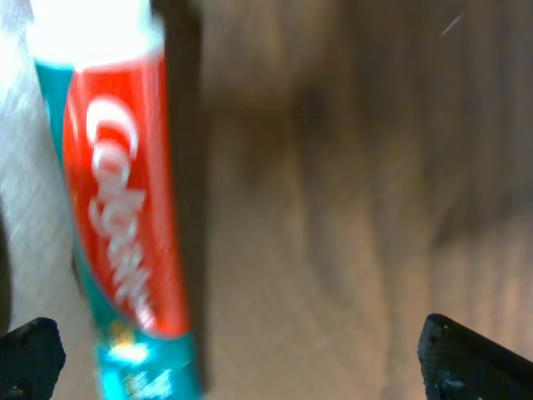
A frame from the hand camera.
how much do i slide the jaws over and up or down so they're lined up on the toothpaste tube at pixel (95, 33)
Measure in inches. left by 0.9 inches; up by 2.8 inches
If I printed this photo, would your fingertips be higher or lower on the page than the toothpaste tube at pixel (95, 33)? lower
